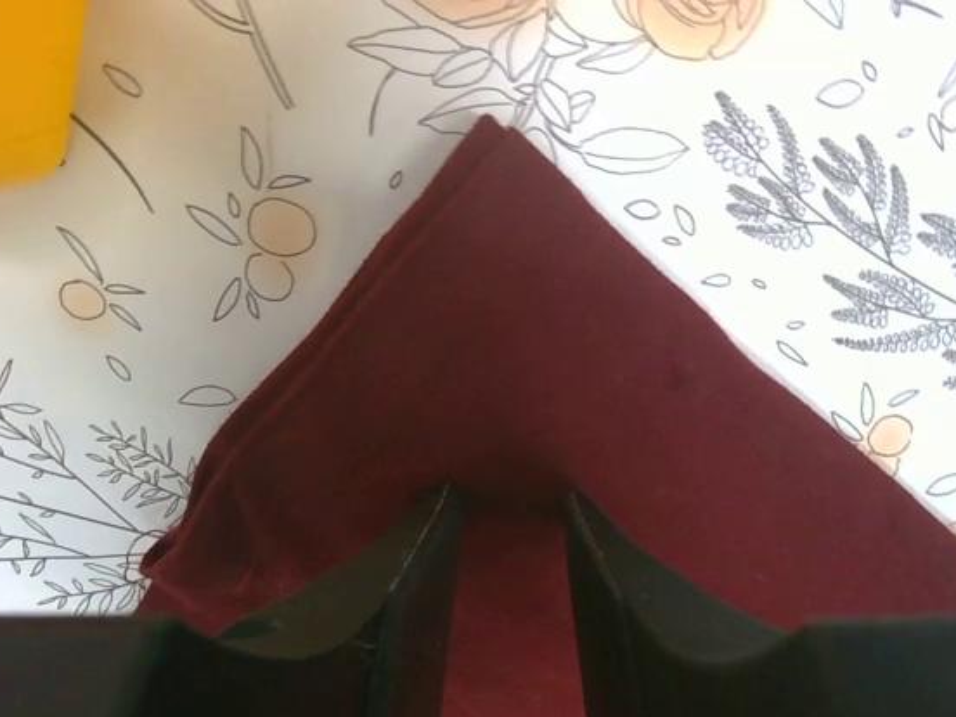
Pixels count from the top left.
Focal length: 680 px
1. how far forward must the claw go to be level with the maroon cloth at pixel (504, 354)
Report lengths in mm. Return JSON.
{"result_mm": 16}
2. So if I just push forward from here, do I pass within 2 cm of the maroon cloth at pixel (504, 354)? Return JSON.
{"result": false}
